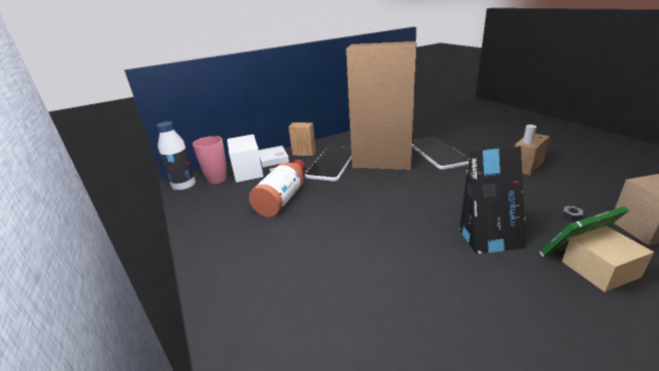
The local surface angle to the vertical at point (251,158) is 0 degrees.
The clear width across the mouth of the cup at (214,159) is 2.2 in.
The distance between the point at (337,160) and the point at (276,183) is 8.6 in.
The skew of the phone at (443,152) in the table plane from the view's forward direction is 13 degrees.
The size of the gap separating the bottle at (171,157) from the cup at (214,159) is 0.7 in.
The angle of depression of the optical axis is 29 degrees.
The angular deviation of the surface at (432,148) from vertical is 90 degrees.
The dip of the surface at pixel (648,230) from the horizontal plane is 90 degrees.
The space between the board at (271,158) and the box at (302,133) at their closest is 0.7 in.
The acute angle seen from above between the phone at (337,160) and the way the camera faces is 22 degrees.
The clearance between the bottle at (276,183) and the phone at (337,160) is 0.4 in.
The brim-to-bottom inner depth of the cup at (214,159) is 3.5 in.
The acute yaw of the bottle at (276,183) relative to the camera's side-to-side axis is 69 degrees.
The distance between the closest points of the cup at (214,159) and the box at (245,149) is 0.4 in.
